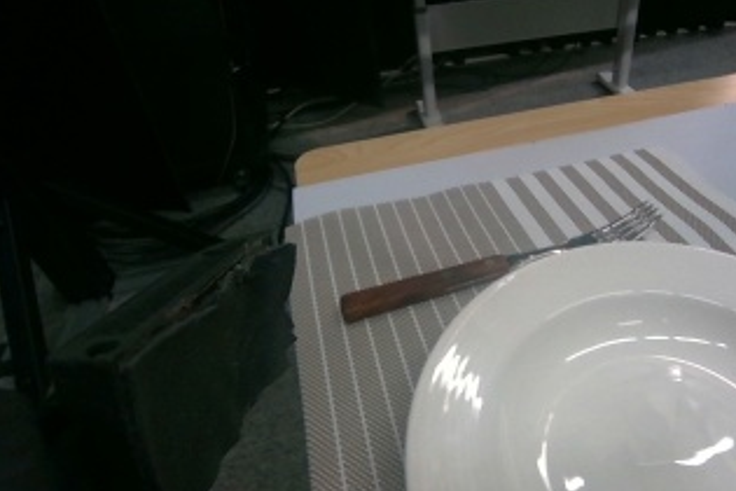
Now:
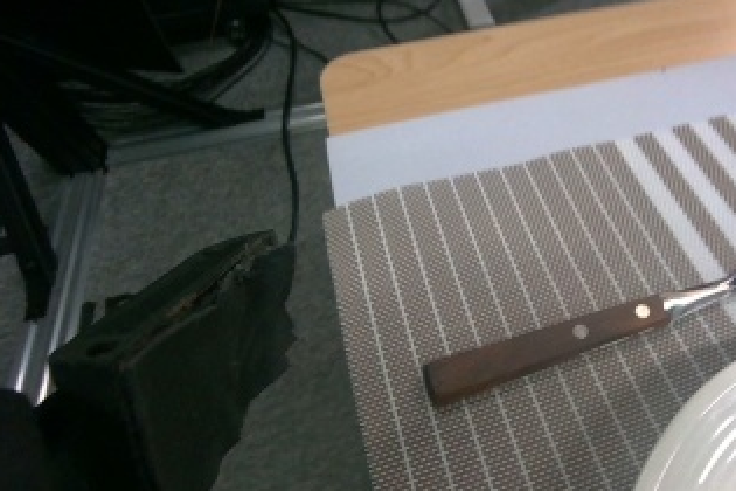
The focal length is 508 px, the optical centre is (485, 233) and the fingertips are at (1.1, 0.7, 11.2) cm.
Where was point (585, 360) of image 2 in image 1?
[452, 296]
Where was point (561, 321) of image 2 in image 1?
[436, 270]
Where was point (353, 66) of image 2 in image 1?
[319, 155]
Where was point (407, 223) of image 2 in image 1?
[342, 229]
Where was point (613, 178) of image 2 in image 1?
[486, 201]
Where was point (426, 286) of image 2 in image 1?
[349, 258]
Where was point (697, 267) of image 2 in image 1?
[535, 242]
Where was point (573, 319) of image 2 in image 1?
[444, 269]
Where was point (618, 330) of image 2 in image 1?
[474, 274]
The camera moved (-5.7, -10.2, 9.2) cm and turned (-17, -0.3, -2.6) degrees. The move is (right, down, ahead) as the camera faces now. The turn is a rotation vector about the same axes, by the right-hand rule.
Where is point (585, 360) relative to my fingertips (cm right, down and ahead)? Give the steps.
In image 1: (452, 296)
Lens distortion: small
Corrected for the turn = (452, 296) rotated by (17, 0.3, 2.6) degrees = (455, 143)
Shift in y = 143 - 360 = -217 px
Pixels from centre = 143 - 233 = -90 px
Depth = (focal length * move down - pixels from centre * move ahead) / shift = (508 * (-10.2) - (-90) * 9.2) / (-217) = (-5181.6 - (-828)) / (-217) = -4353.6 / (-217) = 20.1 cm
Right of the camera = (x - centre x) * depth / focal length = (585 - 485) * 20.1 / 508 = 4.0 cm
Down from the camera = (y - centre y) * depth / focal length = (360 - 233) * 20.1 / 508 = 5.0 cm
From the fingertips = (right, down, depth) - fingertips = (4.0, 5.0, 20.1) - (1.1, 0.7, 11.2) = (2.9, 4.3, 8.9) cm
Is that point where the fingertips would close? no
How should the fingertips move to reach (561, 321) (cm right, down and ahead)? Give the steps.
In image 1: (436, 270)
Lens distortion: small
Corrected for the turn = (436, 270) rotated by (17, 0.3, 2.6) degrees = (439, 115)
Shift in y = 115 - 321 = -206 px
Pixels from centre = 115 - 233 = -118 px
Depth = (focal length * move down - pixels from centre * move ahead) / shift = (508 * (-10.2) - (-118) * 9.2) / (-206) = (-5181.6 - (-1085.6)) / (-206) = -4096 / (-206) = 19.9 cm
Right of the camera = (x - centre x) * depth / focal length = (561 - 485) * 19.9 / 508 = 3.0 cm
Down from the camera = (y - centre y) * depth / focal length = (321 - 233) * 19.9 / 508 = 3.4 cm
From the fingertips = (right, down, depth) - fingertips = (3.0, 3.4, 19.9) - (1.1, 0.7, 11.2) = (1.9, 2.7, 8.7) cm
Is that point where the fingertips would close? no
